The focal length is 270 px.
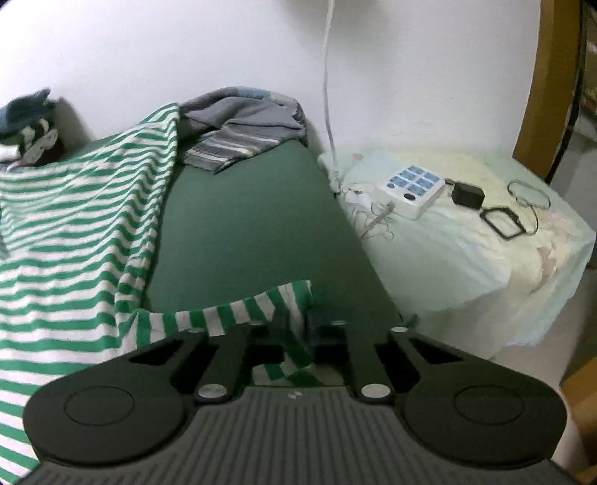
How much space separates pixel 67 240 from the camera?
21.7 centimetres

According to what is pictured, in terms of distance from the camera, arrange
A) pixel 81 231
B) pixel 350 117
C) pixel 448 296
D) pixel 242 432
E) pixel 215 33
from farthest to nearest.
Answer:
pixel 350 117 → pixel 215 33 → pixel 448 296 → pixel 81 231 → pixel 242 432

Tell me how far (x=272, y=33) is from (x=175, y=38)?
206 millimetres

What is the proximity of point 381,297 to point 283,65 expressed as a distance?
542 mm

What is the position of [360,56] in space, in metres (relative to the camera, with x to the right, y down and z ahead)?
(0.154, -0.430, 0.535)

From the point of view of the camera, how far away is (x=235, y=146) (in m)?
0.37

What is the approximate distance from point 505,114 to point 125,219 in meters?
1.11

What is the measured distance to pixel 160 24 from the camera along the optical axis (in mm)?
388

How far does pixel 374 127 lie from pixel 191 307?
2.141ft

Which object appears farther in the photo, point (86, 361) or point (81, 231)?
point (81, 231)

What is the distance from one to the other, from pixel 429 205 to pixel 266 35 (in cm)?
48.1

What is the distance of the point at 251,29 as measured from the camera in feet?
1.48

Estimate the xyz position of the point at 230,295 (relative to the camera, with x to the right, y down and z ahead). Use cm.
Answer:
(-4.7, 4.0, 19.6)

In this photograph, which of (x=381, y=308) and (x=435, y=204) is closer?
(x=381, y=308)

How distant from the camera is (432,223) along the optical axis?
1.489ft

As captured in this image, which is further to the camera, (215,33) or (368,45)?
(368,45)

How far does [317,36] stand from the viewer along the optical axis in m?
0.49

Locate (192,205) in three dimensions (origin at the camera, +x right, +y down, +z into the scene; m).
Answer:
(-0.109, -0.037, 0.282)

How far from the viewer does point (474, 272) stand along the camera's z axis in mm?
368

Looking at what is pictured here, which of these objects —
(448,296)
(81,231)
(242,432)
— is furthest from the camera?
(448,296)

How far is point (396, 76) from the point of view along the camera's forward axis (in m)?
0.58

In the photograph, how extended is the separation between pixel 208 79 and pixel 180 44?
105 millimetres

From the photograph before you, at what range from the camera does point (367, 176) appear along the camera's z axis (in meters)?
0.57
